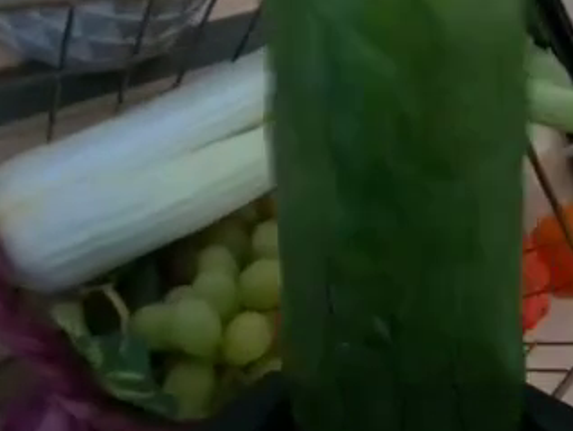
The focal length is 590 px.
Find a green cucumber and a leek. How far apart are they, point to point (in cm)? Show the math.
Green cucumber: at (390, 238), depth ≈ 7.4 cm
Leek: at (128, 186), depth ≈ 20.8 cm
Difference in the image plane ≈ 8.8 cm
Depth difference = 20.8 - 7.4 = 13.4 cm
Straight-line distance = √(difference in the image plane² + depth difference²) = √(8.8² + 13.4²) = 16.0 cm
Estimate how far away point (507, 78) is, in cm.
7.0
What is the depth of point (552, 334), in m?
0.50
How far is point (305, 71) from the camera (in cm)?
7.1
